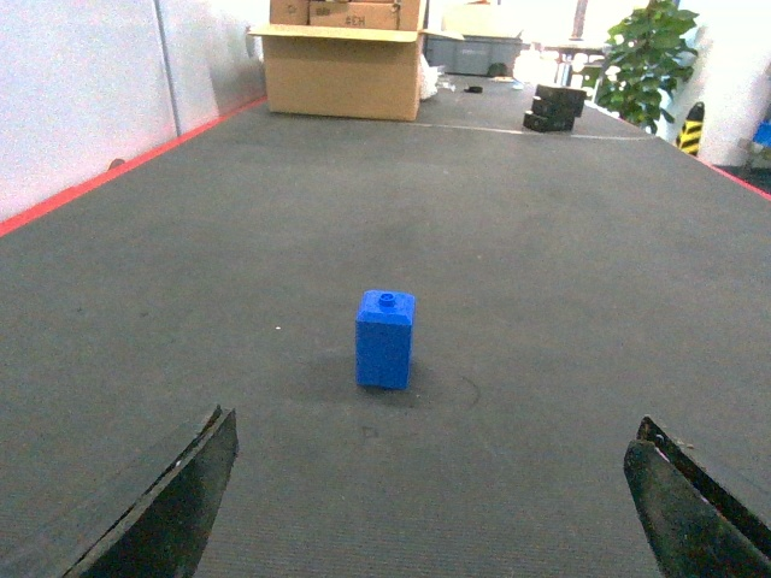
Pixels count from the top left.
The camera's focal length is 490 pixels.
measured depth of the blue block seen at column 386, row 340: 39 centimetres
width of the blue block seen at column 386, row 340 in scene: 4 centimetres
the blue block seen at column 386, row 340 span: 8 centimetres
